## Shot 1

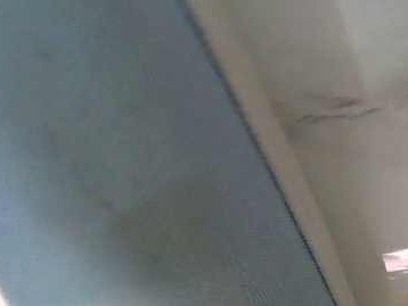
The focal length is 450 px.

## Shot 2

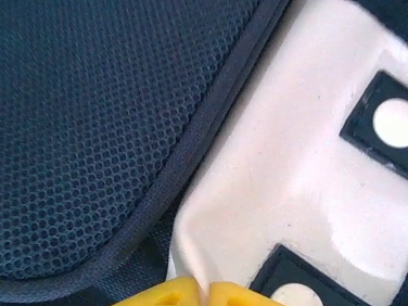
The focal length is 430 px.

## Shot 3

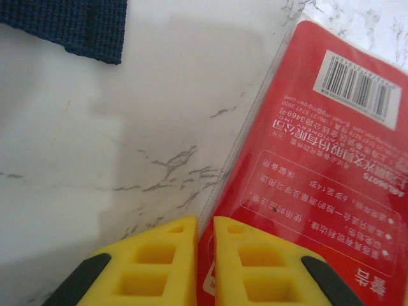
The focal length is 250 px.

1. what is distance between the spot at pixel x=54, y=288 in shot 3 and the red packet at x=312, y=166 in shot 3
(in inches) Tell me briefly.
About 3.9 in, straight-line.
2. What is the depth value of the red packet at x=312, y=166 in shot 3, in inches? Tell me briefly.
That's 4.1 in.
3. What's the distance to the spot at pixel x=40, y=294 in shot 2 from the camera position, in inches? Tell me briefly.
The spot at pixel x=40, y=294 in shot 2 sits about 3.4 in away.
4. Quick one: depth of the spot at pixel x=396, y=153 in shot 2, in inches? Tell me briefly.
Looks like 4.8 in.
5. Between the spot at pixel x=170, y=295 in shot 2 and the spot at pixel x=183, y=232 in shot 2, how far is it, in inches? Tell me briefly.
I get 0.9 in.
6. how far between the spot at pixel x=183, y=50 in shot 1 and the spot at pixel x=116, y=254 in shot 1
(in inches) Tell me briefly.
The distance is about 1.6 in.
